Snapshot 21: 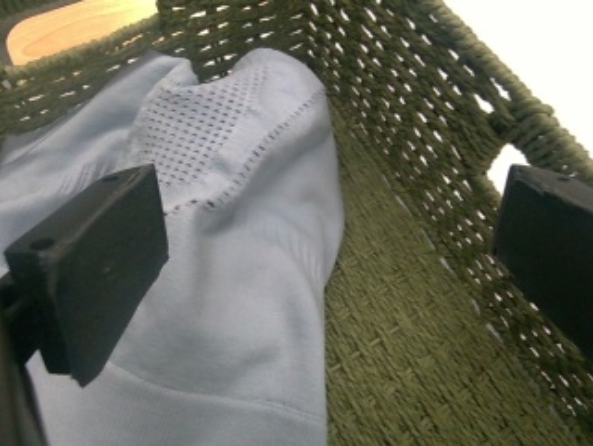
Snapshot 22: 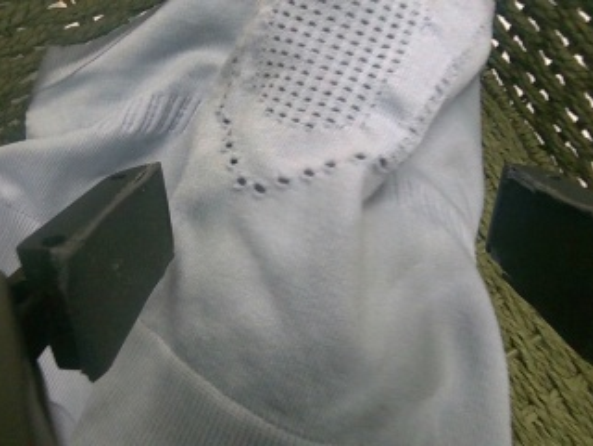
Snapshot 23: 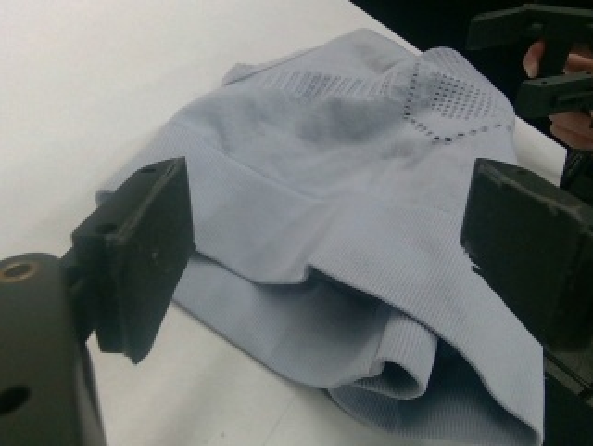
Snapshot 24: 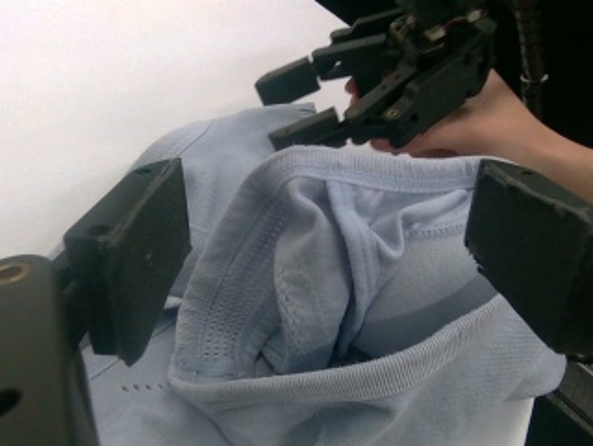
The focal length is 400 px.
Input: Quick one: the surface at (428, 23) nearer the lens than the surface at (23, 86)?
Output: Yes
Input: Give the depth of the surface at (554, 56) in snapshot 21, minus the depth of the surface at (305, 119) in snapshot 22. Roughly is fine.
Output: 7 in
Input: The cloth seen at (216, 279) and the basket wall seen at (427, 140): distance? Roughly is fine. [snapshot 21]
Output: 5 in
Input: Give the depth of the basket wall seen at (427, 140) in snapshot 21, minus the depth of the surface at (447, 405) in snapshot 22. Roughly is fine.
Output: 4 in
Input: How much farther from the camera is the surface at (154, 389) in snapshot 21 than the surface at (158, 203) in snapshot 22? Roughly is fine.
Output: 2 in
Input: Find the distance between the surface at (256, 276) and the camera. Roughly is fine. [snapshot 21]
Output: 6 in
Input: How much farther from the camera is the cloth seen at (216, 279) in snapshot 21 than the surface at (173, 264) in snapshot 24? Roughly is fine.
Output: 2 in
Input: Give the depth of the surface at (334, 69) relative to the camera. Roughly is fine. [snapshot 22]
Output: 5 in
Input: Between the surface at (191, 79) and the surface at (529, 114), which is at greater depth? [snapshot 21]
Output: The surface at (191, 79)
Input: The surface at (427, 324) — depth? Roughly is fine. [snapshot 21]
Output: 9 in
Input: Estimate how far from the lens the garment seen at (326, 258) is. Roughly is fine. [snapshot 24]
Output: 6 in
